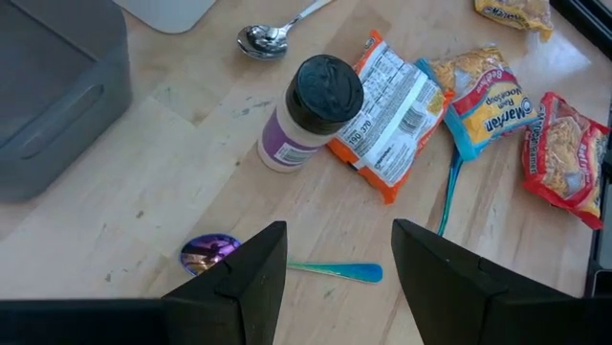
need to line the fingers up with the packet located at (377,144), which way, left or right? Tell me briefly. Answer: Right, as far as I can tell.
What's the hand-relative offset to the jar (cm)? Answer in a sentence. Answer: 0.3 centimetres left, 3.6 centimetres up and 8.5 centimetres forward to get there.
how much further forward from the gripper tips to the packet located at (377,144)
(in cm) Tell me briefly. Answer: Still 17.4 centimetres.
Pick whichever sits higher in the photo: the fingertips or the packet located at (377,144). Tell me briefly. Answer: The packet located at (377,144) is higher in the photo.
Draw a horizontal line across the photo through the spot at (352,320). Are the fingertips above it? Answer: Yes.
